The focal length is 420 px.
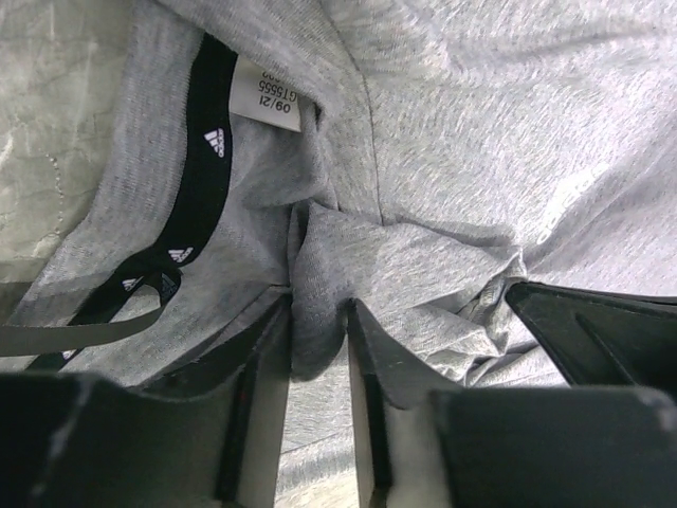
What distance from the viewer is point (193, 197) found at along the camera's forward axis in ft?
0.363

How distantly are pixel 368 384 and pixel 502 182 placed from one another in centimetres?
14.3

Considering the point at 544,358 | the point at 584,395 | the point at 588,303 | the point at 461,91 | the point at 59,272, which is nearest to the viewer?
the point at 584,395

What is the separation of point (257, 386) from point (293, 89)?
0.075 meters

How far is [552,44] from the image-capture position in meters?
0.143

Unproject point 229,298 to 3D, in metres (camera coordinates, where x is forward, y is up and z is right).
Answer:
(0.147, -0.015, -0.038)

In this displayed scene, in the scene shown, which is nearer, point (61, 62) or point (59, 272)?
point (61, 62)

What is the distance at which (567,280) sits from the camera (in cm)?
29.8

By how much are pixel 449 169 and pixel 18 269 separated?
14.5 cm

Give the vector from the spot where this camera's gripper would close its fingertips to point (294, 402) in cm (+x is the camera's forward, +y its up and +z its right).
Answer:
(7.1, -6.0, -1.7)

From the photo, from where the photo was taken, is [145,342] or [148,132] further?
[145,342]

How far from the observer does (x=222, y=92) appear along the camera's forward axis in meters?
0.103

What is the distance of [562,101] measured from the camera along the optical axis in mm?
172

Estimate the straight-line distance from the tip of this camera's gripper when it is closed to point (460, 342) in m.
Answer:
0.098

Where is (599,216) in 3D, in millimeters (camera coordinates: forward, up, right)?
(257, 25, 164)

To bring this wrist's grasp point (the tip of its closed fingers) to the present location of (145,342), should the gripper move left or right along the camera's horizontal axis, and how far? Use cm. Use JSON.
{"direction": "left", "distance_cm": 6.1}

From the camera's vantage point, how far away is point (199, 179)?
10.9cm

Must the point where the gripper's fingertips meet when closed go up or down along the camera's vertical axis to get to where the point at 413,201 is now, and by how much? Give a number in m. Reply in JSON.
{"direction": "up", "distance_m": 0.040}

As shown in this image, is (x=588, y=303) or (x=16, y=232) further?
(x=588, y=303)

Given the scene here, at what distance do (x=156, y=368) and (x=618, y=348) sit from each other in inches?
8.06

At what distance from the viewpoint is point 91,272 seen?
0.376 feet

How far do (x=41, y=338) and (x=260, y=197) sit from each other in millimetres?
69

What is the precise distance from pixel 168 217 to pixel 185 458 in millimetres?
72

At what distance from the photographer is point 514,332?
0.306 metres

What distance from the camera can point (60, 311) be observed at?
0.383 ft

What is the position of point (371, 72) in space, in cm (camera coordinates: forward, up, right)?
(11.4, 5.1, 1.0)

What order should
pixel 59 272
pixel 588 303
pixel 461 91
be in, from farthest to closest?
pixel 588 303 → pixel 461 91 → pixel 59 272
